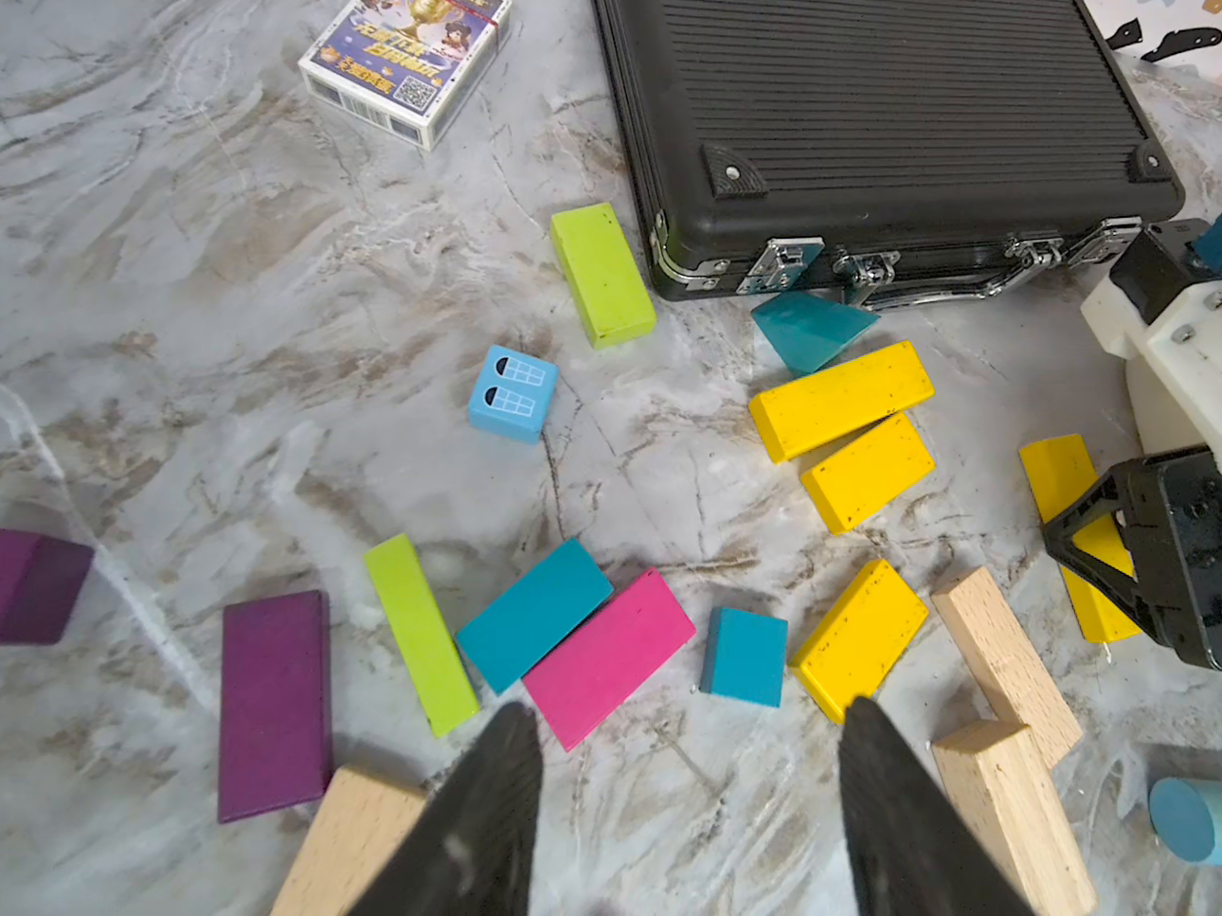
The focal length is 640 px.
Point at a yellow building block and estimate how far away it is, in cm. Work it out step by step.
Location: (845, 661)
Opposite edges: (814, 699), (905, 584)
Size in the image = sqrt((905 - 814)^2 + (699 - 584)^2) = 147 px
True size: about 6.0 cm
Depth = focal length * true size / size in the image = 640 * 6.0 / 147 = 26.1 cm
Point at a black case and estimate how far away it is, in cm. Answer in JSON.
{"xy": [889, 132], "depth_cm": 30.1}
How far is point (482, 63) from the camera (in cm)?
31.6
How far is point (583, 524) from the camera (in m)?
0.260
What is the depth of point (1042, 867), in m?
0.233
